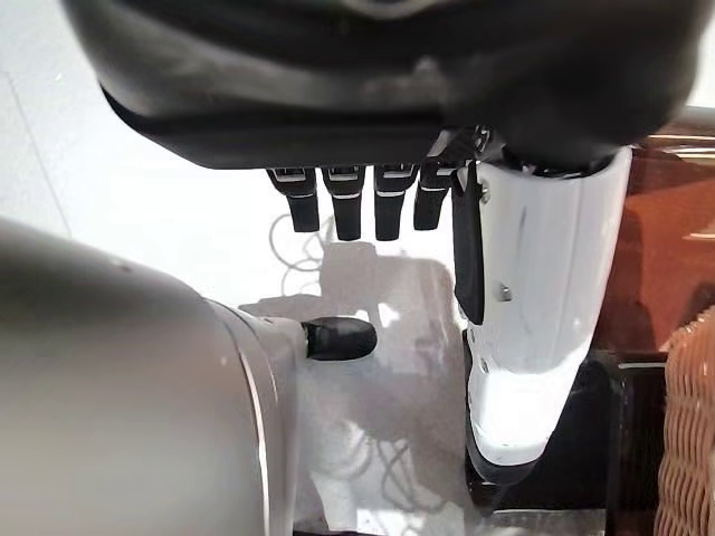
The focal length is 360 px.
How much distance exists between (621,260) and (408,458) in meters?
0.435

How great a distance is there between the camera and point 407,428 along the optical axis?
0.500 m

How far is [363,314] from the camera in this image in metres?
0.527

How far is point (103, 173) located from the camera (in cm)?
55.1

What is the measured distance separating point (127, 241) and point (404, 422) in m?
0.479

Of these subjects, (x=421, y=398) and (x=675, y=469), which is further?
(x=421, y=398)

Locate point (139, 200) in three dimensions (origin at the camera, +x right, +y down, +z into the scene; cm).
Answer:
(-34.3, -9.4, 54.6)

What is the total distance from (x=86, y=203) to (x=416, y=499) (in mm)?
635

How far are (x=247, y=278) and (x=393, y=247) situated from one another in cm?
22.1

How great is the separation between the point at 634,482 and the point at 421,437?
298 mm

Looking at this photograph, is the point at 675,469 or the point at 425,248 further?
the point at 425,248

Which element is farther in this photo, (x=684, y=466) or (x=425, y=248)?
(x=425, y=248)

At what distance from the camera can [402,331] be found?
524 mm

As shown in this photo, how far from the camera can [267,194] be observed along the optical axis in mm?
555

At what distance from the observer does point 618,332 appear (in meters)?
0.560

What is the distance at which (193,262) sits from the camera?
0.533 m

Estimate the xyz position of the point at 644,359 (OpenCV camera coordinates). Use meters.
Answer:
(0.185, 0.064, 0.240)

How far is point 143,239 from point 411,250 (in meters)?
0.398

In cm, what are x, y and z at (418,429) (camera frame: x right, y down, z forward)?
(7.1, 23.0, 50.0)

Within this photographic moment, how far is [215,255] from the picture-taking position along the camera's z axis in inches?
21.11

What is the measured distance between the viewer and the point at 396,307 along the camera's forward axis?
1.737ft
